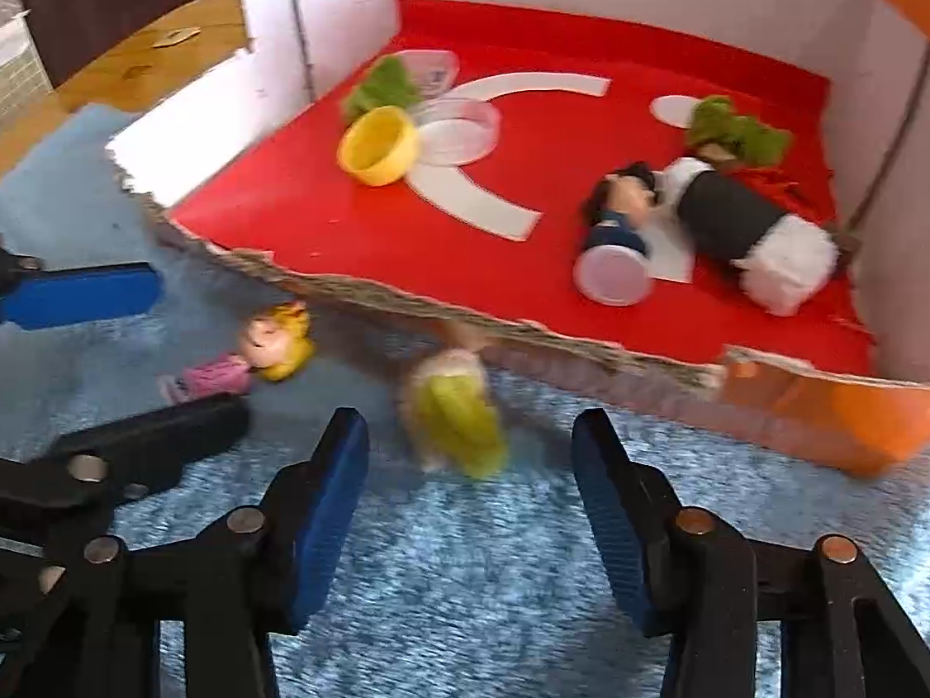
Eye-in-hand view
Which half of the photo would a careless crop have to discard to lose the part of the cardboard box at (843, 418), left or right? Right.
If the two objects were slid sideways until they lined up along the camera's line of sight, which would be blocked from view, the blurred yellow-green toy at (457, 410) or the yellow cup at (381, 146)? The yellow cup.
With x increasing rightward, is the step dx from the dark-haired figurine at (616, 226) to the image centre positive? No.
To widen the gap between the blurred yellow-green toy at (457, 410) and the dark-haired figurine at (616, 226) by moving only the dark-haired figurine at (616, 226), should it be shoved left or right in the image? Right.
